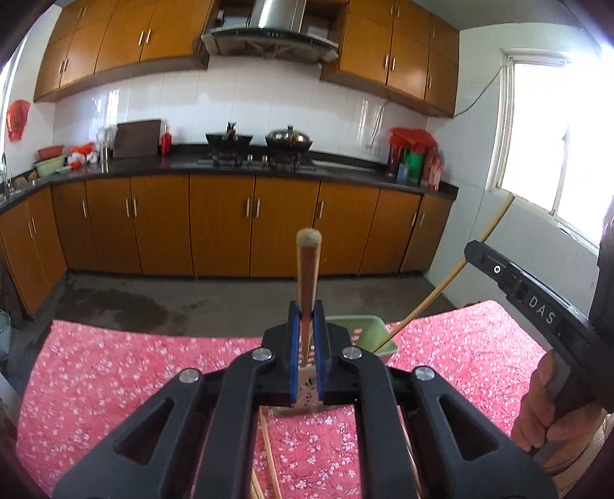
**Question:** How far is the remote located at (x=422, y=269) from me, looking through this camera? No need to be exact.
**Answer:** remote not found

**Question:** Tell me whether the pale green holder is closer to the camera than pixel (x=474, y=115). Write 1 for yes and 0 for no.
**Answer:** 1

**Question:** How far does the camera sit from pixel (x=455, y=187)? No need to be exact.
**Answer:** 1583 mm

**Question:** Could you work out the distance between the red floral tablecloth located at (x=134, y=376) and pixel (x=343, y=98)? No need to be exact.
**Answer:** 2037 mm

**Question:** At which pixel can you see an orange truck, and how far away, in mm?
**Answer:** not in the image

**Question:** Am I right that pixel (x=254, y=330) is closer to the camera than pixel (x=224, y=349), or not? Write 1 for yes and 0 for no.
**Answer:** 0

